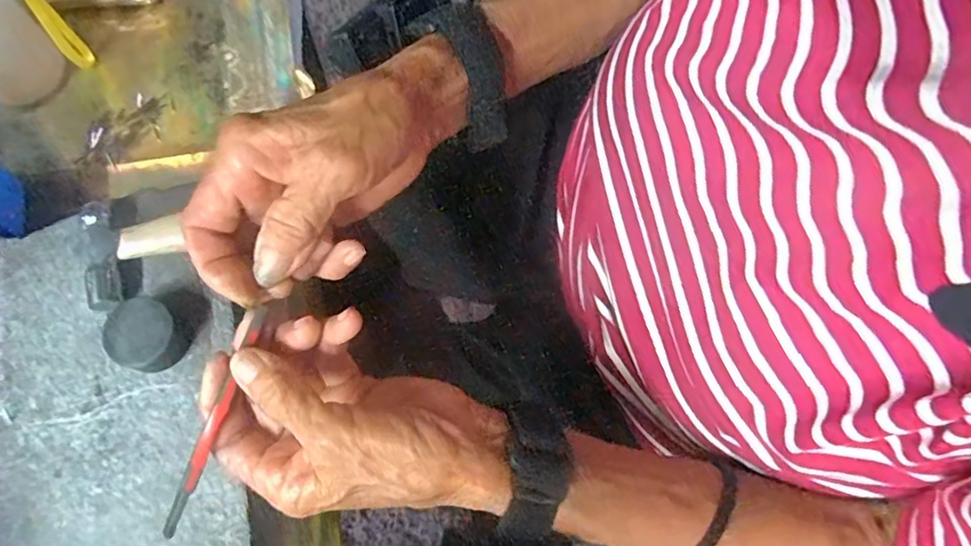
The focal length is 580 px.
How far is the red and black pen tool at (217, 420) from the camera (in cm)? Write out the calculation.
Edges: (262, 304), (163, 534)
Actual span across the line of sight: about 10.5 cm
Span in the image = sqrt((262 - 163)^2 + (534 - 304)^2) = 250 px
Depth = focal length * actual span / span in the image = 580 * 10.5 / 250 = 24.4 cm
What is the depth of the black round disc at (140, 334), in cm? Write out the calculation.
Edges: (101, 339), (191, 340)
Actual span across the line of sight: about 4.8 cm
Span in the image = sqrt((191 - 101)^2 + (340 - 339)^2) = 90 px
Depth = focal length * actual span / span in the image = 580 * 4.8 / 90 = 30.9 cm
